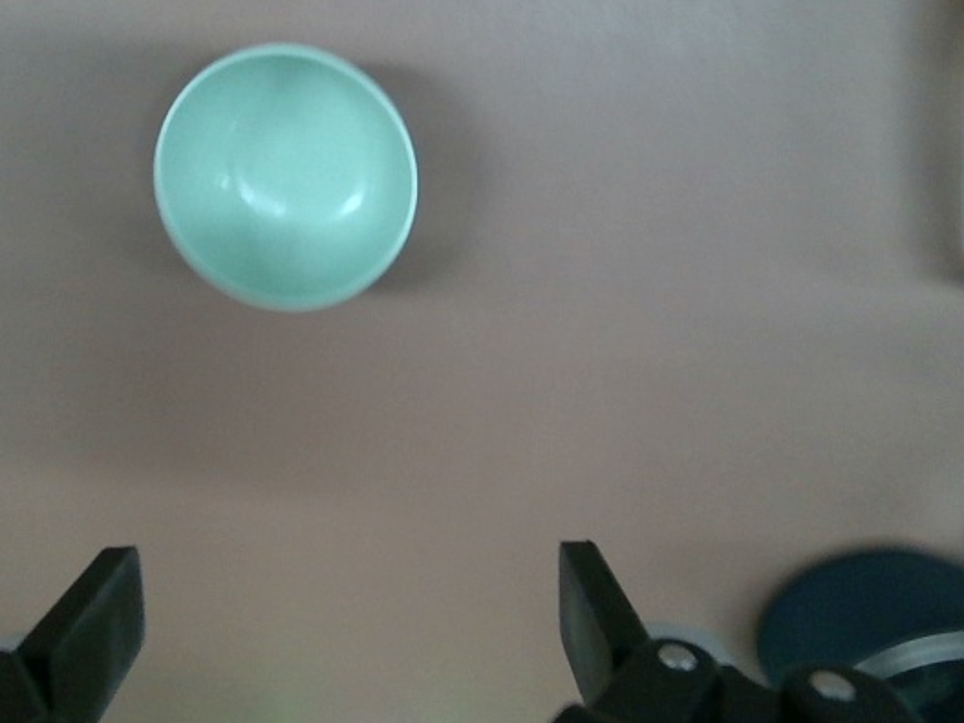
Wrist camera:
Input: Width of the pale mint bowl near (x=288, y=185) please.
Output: around 5.4 inches
